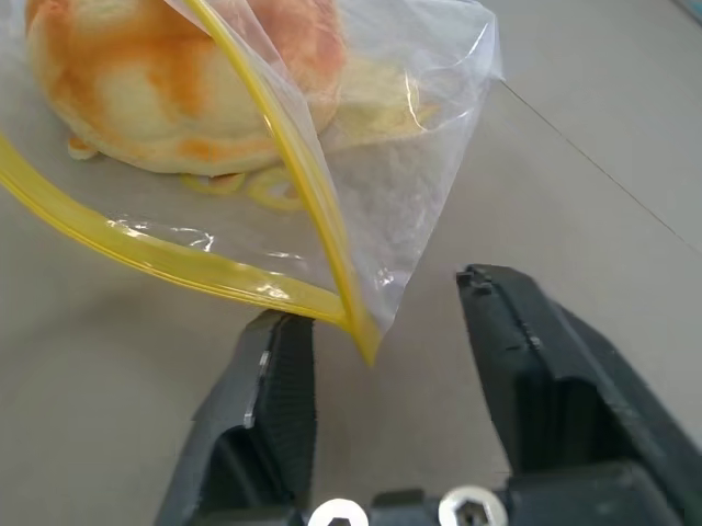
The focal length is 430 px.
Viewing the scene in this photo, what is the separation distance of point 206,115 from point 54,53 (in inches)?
1.52

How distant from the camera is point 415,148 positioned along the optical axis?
149mm

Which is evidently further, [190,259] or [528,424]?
[190,259]

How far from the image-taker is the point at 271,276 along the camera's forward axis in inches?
3.78

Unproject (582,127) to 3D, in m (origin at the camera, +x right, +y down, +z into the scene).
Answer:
(0.120, -0.067, 0.217)

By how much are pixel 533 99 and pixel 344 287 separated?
180 millimetres

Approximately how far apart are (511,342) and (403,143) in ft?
0.316

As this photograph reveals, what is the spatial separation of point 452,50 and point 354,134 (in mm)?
63

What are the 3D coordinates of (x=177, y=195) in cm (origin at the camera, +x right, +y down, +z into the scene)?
(-4.8, -1.8, 12.2)

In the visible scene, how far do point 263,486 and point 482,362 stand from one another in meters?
0.044

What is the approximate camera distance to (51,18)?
10.4 centimetres

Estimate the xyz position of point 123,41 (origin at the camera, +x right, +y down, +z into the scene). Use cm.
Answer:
(-5.3, -5.2, 10.2)

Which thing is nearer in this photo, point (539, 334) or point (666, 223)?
point (539, 334)

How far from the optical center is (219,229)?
121 mm

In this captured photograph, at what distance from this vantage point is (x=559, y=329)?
67 mm

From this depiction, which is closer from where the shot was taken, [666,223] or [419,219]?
[419,219]

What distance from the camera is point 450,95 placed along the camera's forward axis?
0.162 metres

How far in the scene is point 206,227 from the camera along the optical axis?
0.120 metres

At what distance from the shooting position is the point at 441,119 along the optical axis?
156 mm

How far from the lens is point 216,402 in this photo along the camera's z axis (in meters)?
0.066

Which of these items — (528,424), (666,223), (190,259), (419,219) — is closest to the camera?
(528,424)

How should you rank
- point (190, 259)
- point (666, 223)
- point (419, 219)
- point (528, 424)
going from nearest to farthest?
point (528, 424)
point (190, 259)
point (419, 219)
point (666, 223)
